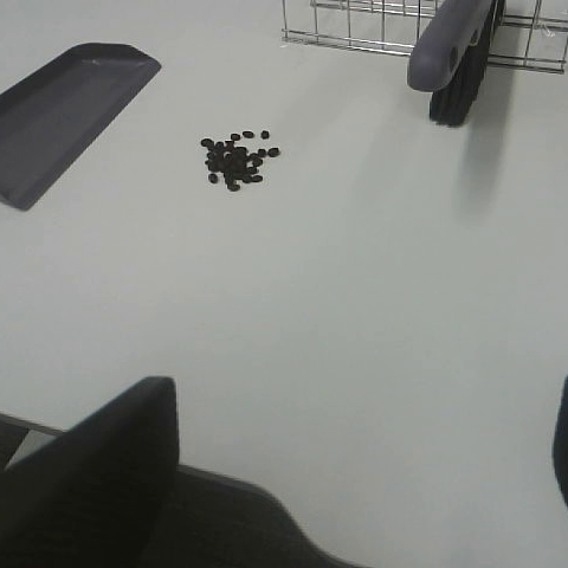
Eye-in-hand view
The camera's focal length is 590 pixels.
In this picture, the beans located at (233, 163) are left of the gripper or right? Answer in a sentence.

Pretty sure it's left.

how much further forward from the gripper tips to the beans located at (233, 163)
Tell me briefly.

Close to 41.4 cm.

